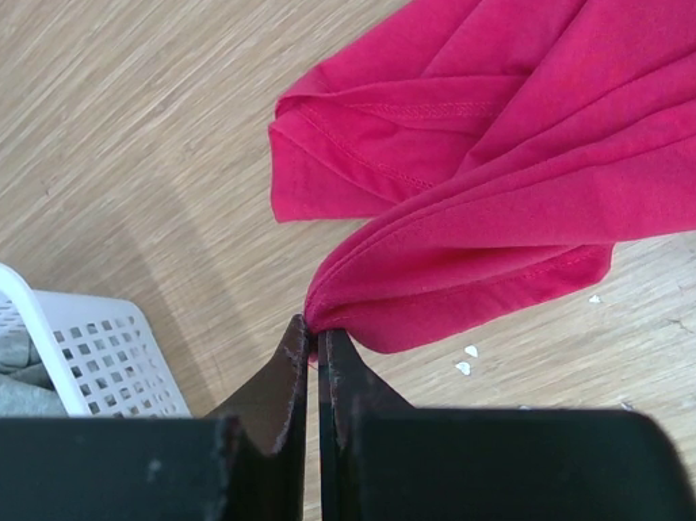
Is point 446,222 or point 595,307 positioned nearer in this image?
point 446,222

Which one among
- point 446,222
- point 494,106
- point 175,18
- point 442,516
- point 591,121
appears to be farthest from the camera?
point 175,18

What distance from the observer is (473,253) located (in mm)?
186

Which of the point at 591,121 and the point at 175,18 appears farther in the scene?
the point at 175,18

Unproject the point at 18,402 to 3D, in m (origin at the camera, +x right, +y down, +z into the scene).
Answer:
(-0.205, 0.088, 0.320)

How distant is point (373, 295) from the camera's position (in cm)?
16.5

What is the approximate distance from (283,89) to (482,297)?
17.3 centimetres

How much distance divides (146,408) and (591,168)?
265mm

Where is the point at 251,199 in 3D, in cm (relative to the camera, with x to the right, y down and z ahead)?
(-5.9, -3.7, 32.2)

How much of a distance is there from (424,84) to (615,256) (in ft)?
0.40

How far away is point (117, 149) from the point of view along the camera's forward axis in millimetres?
355

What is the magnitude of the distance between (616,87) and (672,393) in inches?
5.64

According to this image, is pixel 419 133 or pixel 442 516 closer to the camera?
pixel 442 516

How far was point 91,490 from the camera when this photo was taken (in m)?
0.03

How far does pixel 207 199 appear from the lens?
33.3cm

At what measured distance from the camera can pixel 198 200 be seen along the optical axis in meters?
0.34

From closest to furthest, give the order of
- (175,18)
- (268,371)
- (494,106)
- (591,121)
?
(268,371), (591,121), (494,106), (175,18)

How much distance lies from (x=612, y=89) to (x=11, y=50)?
40.1 cm

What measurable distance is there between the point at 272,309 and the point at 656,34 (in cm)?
23.5

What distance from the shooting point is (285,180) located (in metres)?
0.30

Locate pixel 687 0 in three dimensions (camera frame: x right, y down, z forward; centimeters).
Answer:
(13.1, -10.0, 20.8)

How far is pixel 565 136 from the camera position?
21.6 cm

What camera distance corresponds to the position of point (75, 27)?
14.04 inches
